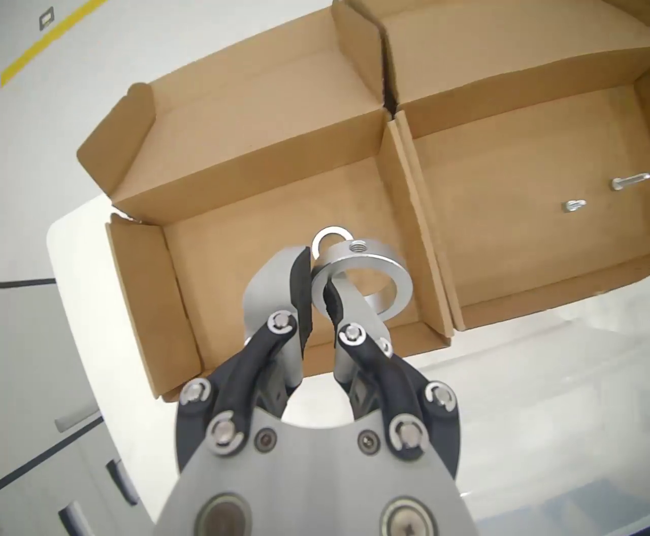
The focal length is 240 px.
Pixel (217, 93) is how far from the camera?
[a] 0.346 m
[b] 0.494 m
a
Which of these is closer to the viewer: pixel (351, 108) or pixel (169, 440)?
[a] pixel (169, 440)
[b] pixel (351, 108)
b
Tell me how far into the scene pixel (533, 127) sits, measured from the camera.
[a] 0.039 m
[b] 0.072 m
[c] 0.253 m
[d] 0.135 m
c
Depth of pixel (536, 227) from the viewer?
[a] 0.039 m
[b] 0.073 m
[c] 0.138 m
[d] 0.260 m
d
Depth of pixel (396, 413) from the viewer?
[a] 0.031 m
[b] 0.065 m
b
